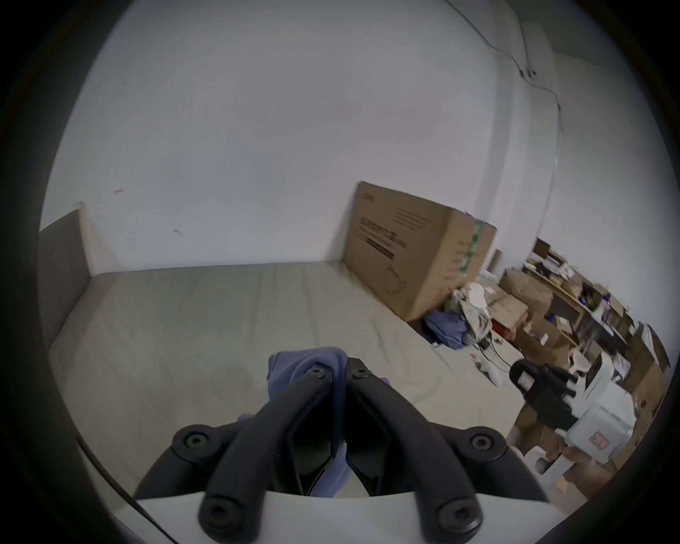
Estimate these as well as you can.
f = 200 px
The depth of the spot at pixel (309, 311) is 74 cm.
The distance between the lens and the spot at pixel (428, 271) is 71 cm.
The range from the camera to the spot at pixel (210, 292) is 69 cm.
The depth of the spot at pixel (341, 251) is 125 cm.
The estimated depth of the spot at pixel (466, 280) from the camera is 91 cm.
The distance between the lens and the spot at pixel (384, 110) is 88 cm.
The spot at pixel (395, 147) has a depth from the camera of 104 cm.
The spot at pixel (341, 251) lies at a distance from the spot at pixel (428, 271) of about 64 cm.
